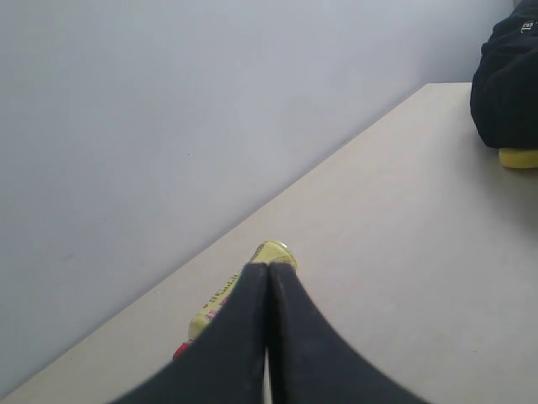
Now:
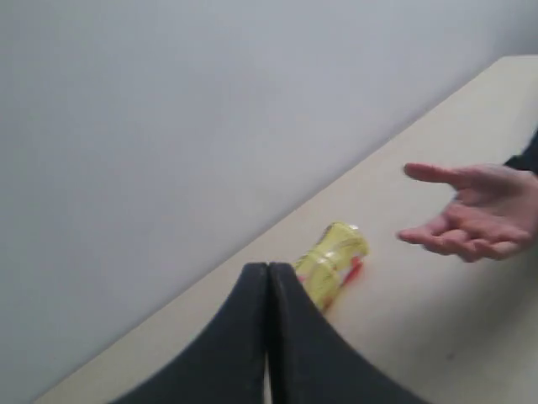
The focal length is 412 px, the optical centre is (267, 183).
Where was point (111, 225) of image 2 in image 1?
[32, 247]
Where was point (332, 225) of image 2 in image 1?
[264, 243]
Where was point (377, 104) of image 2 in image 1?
[309, 125]
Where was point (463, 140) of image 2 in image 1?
[387, 160]
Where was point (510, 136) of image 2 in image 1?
[428, 156]
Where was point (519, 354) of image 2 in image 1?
[433, 358]
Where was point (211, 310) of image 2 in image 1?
[141, 333]
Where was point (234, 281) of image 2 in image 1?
[166, 302]
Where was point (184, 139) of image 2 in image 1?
[114, 157]
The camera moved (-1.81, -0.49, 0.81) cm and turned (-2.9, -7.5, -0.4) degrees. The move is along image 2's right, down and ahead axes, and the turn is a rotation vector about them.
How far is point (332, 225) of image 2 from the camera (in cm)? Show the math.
Match in image 1: (264, 243)
Lens distortion: small
Corrected for the turn = (264, 243) rotated by (2.9, 7.5, 0.4) degrees = (318, 222)
Shift in x = 318 − 332 = -14 px
Pixels from centre = 318 − 267 = 51 px
Depth = (focal length × move right − pixels from centre × move ahead) ÷ shift = (412 × (-1.81) − 51 × 0.81) ÷ (-14) = (-745.72 − 41.31) ÷ (-14) = -787.03 ÷ (-14) = 56.2 cm
